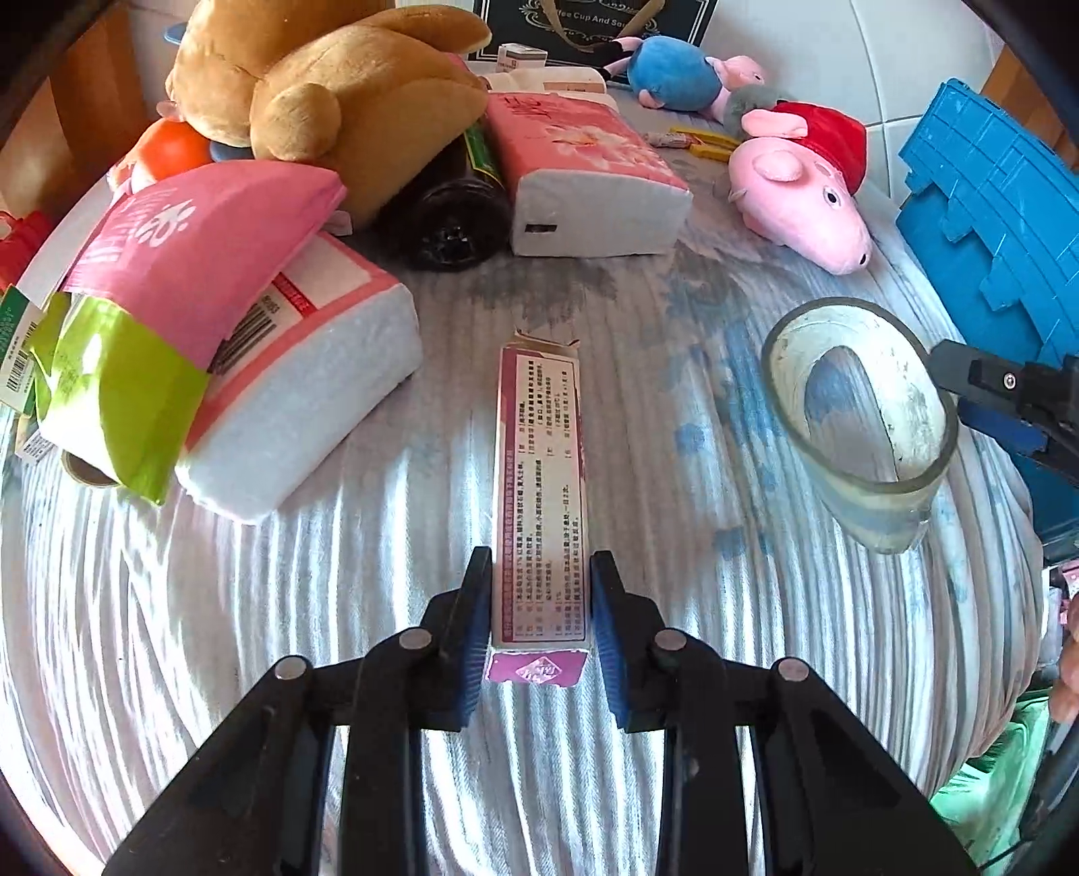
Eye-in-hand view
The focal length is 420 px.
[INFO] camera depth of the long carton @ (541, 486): 12 cm.
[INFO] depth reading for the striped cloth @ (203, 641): 9 cm.
